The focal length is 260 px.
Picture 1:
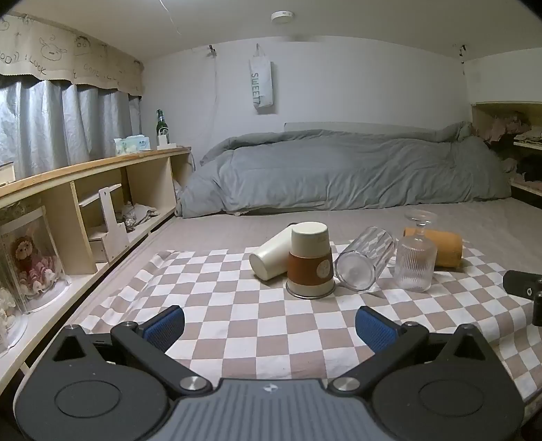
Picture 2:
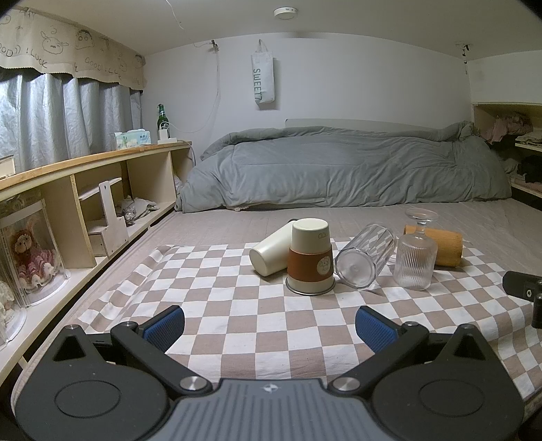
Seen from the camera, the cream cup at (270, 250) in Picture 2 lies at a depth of 43.9 centimetres.
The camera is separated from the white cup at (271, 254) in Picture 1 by 43.9 centimetres.
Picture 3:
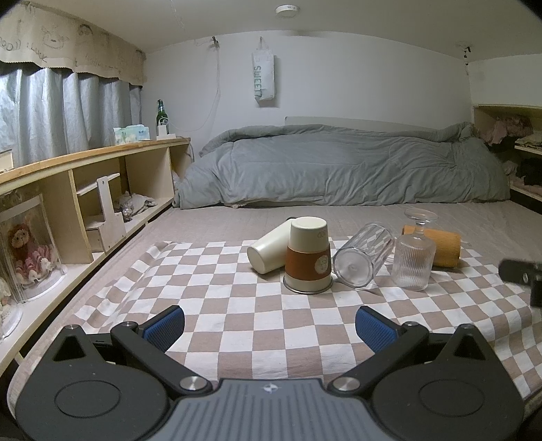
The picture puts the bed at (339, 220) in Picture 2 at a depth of 96.2 centimetres.
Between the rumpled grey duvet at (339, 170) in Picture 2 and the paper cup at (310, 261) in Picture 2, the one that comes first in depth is the paper cup.
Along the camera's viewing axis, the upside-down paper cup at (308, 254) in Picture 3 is 38.0 centimetres out.
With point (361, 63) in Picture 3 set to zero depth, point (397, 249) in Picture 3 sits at -92.7 centimetres.
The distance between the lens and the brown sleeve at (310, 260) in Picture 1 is 38.0 centimetres.
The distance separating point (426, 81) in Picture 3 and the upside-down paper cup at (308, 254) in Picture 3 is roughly 169.7 centimetres.
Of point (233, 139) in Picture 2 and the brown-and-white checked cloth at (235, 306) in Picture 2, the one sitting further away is point (233, 139) in Picture 2.
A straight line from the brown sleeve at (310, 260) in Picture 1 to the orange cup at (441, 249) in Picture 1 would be 25.9 centimetres long.
